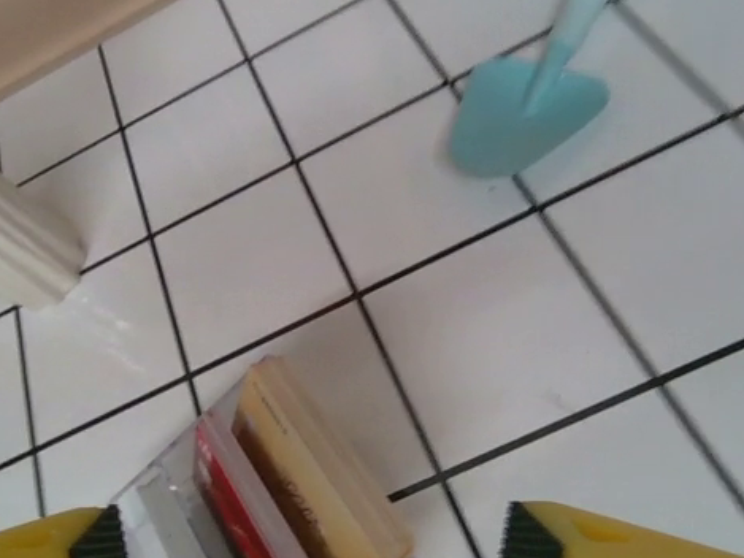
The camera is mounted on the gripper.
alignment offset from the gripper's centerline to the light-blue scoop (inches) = 4.6 right, 0.8 up
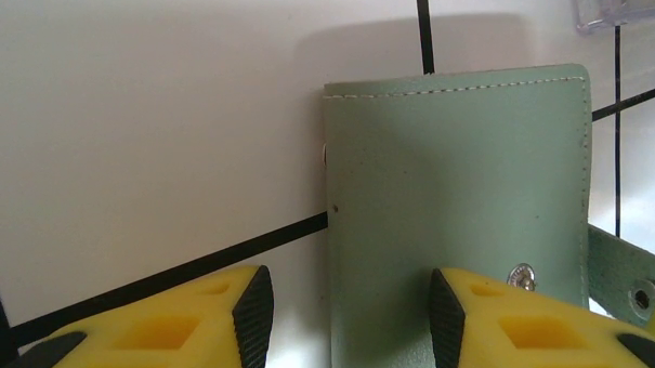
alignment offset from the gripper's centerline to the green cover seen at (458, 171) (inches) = 0.9 right, 0.9 up
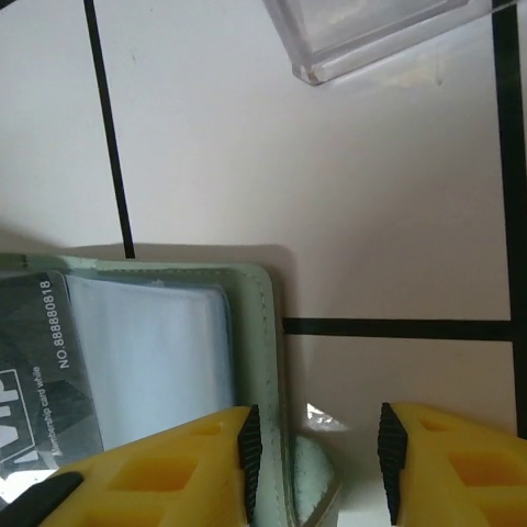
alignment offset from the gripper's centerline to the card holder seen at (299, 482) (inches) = 0.2 left, 0.9 down
